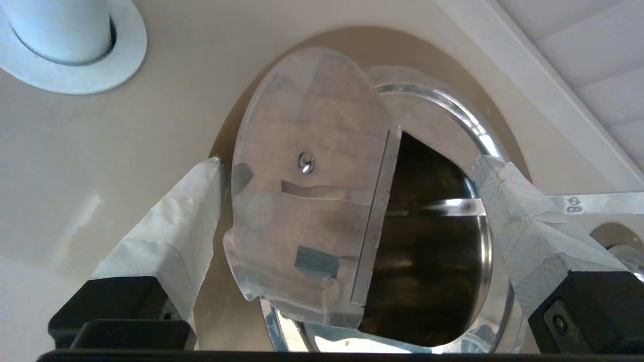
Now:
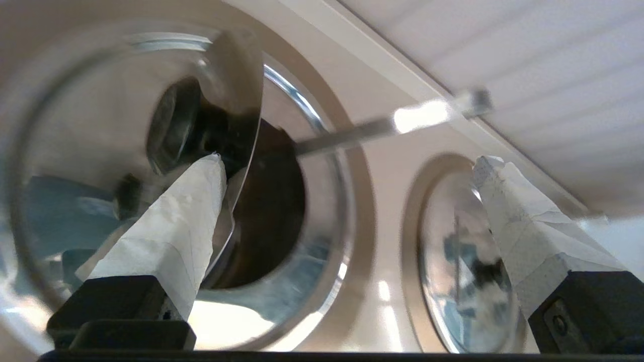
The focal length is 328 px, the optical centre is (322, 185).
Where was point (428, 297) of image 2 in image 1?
out of view
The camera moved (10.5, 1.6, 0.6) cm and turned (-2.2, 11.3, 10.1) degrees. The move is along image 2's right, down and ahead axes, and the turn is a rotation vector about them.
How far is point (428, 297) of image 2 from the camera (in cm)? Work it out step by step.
Match in image 1: out of view, so can't triangulate
Estimated depth ~ 35.3 cm
